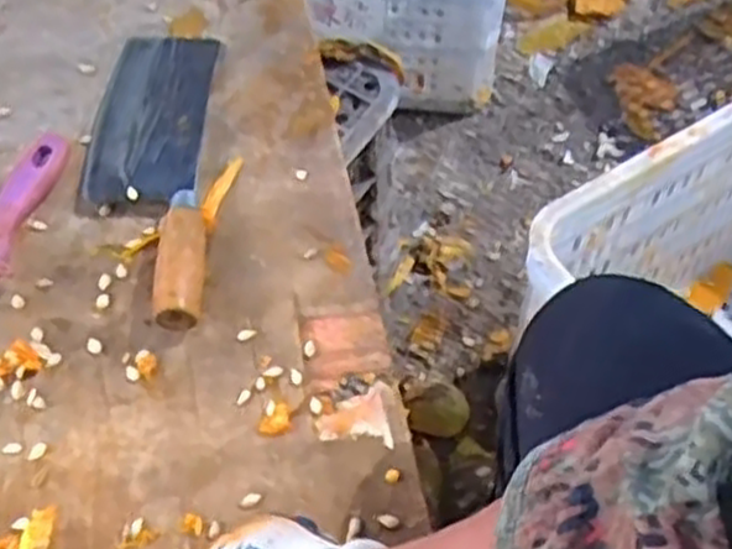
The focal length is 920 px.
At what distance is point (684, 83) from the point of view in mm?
1162

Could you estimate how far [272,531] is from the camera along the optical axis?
457mm

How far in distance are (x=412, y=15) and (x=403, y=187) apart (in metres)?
0.191

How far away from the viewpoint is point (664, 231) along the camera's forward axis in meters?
0.849

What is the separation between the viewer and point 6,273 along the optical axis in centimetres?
61.6

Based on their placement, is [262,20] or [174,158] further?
[262,20]

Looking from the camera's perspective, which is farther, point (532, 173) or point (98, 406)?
point (532, 173)

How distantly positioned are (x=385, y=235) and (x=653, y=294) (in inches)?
19.61

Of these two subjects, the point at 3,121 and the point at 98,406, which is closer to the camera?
the point at 98,406

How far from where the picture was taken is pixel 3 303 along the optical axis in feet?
2.033

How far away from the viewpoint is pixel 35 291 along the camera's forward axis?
62.4 cm

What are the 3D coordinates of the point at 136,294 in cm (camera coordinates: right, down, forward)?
(-15.5, 1.4, 62.2)

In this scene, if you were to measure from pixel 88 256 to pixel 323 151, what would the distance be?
0.607 feet

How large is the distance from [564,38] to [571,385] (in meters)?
0.852

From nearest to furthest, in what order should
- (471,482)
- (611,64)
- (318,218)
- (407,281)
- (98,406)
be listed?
(98,406) → (318,218) → (471,482) → (407,281) → (611,64)

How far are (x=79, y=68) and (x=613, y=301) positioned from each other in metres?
0.470

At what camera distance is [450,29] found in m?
1.028

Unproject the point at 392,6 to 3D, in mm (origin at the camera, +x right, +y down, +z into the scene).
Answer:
(29, -289, 1001)

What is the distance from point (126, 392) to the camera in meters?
0.588

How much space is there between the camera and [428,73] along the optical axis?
1.102 m

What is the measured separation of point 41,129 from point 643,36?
811 mm

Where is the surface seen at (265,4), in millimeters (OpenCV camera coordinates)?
(-83, -222, 761)

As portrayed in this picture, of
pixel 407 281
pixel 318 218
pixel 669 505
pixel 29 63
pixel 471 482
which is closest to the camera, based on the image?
pixel 669 505
